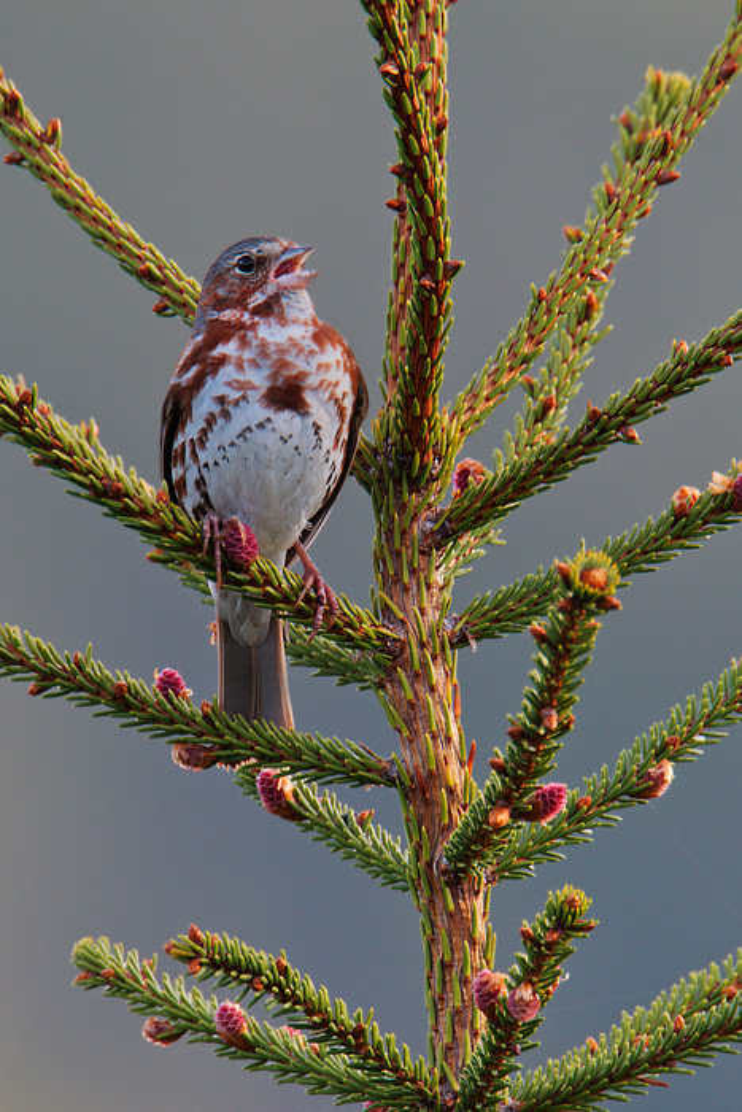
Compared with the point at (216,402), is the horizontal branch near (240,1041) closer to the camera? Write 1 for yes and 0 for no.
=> 1
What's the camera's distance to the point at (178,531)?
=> about 54.3 centimeters
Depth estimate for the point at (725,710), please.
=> about 54.5 centimeters
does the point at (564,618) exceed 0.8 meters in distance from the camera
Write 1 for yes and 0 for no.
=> 0
